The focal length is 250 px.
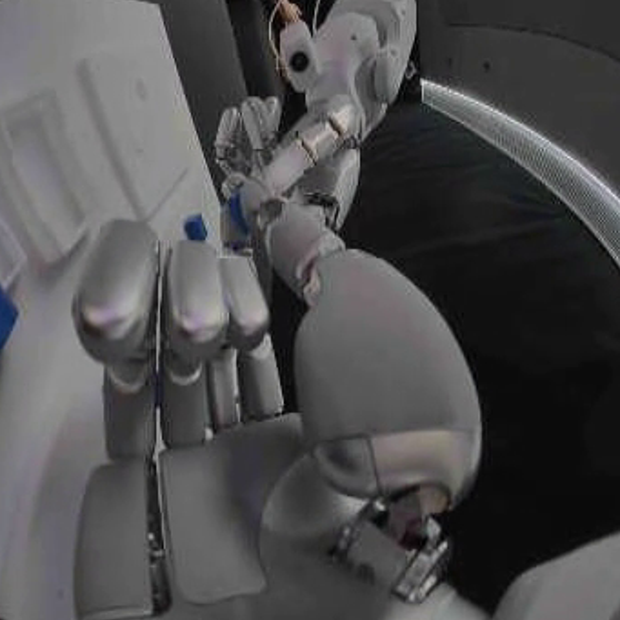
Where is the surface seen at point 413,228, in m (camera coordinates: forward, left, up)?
(1.140, -0.522, 0.314)

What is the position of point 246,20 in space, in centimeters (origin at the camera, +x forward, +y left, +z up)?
(85.5, 29.2, 116.7)

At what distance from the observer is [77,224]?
9.8 cm

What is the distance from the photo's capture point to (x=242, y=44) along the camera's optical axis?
0.925 m

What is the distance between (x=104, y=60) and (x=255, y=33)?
4.181 feet

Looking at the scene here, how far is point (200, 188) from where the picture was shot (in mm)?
259

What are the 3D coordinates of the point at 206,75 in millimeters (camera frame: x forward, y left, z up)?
(287, 157, 292)

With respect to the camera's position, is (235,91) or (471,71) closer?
(235,91)

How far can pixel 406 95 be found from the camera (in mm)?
2205

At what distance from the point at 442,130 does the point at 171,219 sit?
92.87 inches

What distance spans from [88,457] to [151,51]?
10.85 inches

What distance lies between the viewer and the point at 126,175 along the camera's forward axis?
0.440ft

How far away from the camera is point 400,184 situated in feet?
4.459

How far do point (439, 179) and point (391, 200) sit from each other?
40.7cm

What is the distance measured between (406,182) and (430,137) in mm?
727

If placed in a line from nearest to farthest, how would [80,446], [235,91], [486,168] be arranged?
[80,446], [235,91], [486,168]

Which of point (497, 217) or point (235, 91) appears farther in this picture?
point (497, 217)

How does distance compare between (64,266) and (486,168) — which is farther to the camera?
(486,168)

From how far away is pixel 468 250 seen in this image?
1017 millimetres

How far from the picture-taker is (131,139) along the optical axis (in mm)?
136

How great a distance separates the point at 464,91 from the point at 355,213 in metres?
1.726

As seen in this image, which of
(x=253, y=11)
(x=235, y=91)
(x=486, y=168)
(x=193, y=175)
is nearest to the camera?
(x=193, y=175)

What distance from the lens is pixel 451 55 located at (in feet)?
5.179
